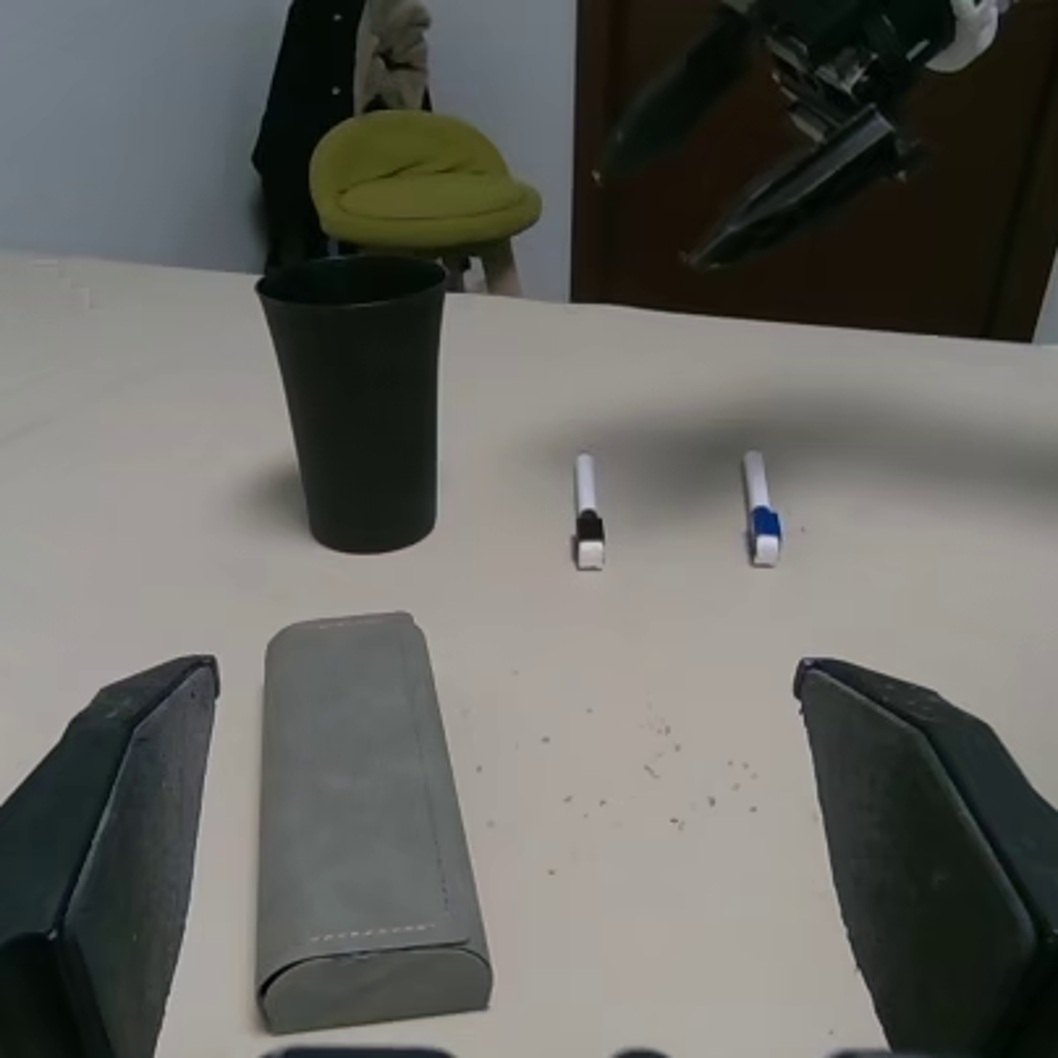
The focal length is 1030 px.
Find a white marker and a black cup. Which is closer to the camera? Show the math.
White marker: at (763, 522), depth ≈ 45.4 cm
Black cup: at (357, 320), depth ≈ 40.0 cm
Comparison: 40.0 < 45.4
Answer: black cup
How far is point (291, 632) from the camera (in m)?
0.369
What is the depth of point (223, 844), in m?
0.318
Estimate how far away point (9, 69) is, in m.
1.750
